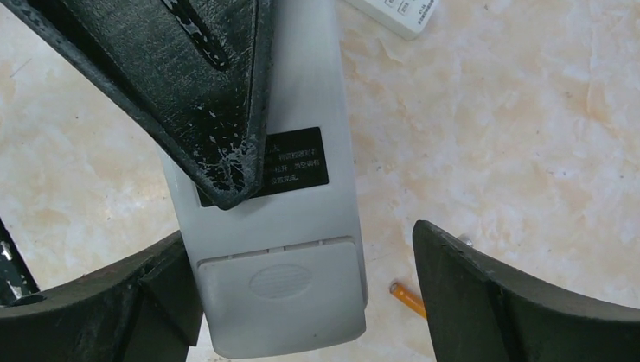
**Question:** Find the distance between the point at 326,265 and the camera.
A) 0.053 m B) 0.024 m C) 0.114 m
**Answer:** C

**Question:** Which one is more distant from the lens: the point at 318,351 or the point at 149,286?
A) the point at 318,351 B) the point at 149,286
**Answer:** A

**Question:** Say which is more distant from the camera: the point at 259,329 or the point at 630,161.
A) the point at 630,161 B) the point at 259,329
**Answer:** A

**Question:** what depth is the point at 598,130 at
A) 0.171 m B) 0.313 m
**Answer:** B

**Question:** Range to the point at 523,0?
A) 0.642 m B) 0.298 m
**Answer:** B

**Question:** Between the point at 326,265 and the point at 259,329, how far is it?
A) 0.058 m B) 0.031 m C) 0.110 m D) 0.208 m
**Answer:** B

